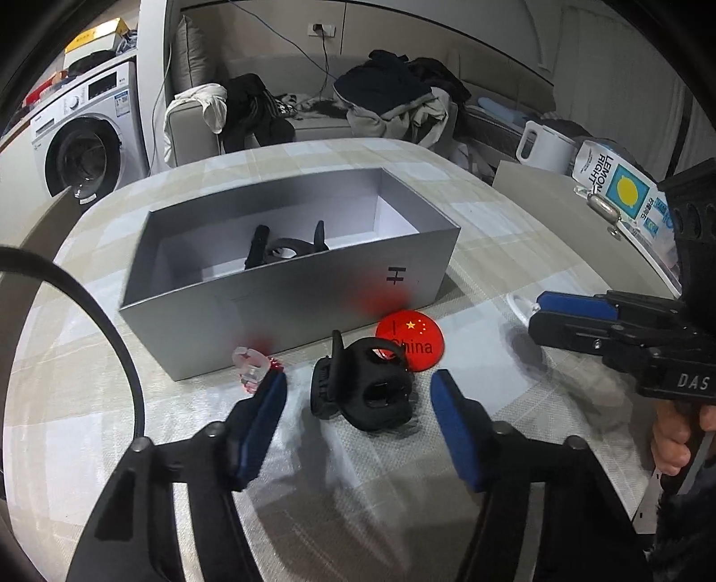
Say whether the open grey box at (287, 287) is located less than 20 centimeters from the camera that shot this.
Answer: yes
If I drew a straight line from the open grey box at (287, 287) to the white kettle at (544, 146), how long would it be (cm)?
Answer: 95 centimeters
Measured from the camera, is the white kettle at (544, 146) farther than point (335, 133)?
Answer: no
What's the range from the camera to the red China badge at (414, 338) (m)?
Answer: Approximately 0.16 meters.
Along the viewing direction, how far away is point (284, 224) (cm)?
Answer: About 20 centimeters from the camera.
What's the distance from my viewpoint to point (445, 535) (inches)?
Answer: Looks like 4 inches.
